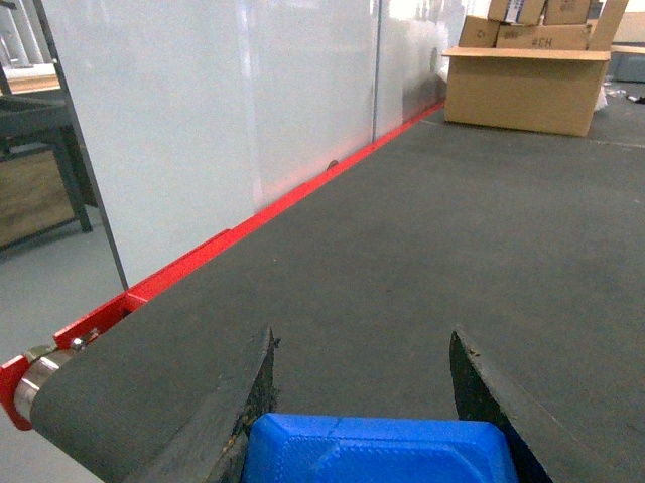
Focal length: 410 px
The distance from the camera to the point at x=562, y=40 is 46 inches.
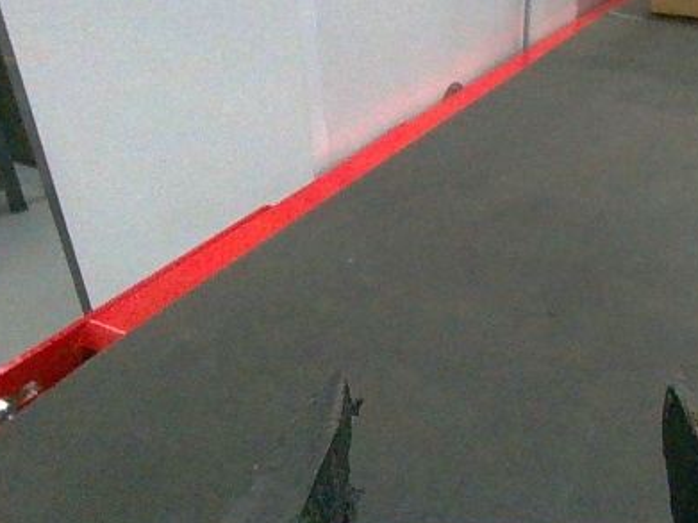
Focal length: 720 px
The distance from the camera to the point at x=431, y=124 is 35 inches.
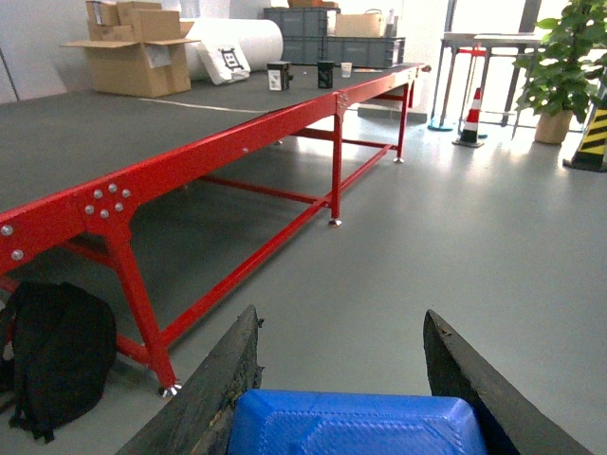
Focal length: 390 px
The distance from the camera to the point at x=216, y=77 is 82 inches.
